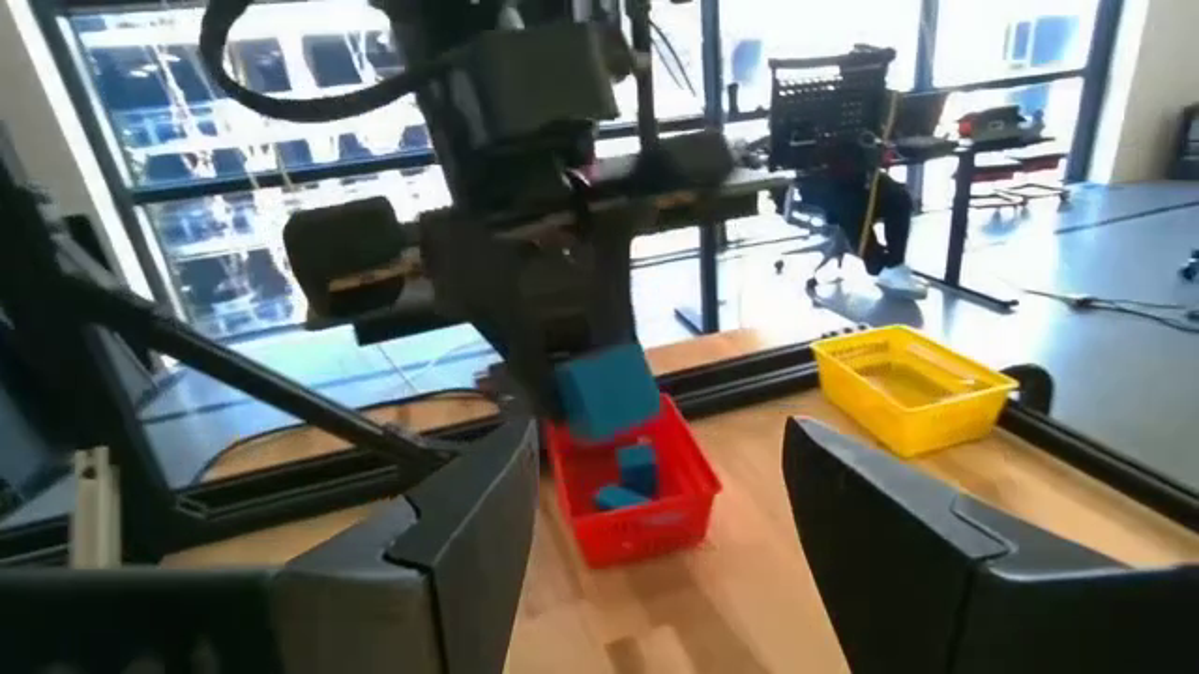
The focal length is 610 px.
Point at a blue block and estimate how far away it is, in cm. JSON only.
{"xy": [606, 380], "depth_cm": 25.7}
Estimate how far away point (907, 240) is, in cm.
311.0
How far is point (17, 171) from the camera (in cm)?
38.9
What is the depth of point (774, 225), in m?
3.922
